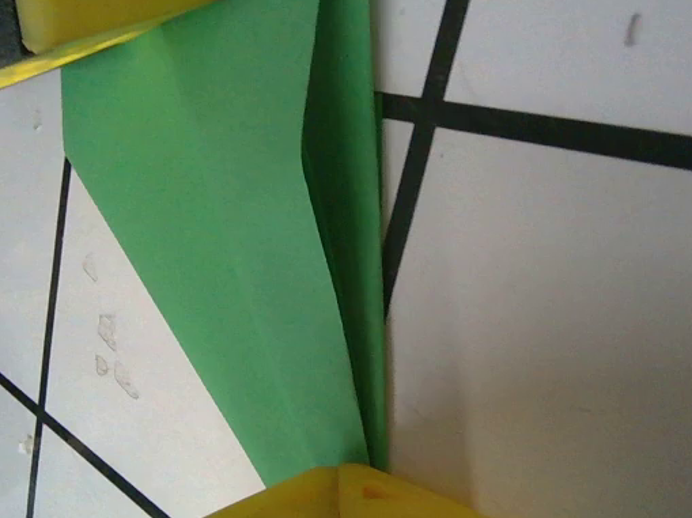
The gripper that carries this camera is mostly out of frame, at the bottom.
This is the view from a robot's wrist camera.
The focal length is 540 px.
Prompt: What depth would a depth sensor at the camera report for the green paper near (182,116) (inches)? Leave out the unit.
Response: 4.2

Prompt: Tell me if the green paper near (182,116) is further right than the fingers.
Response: Nope

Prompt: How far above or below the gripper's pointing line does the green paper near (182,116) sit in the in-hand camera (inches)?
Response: 2.2 up

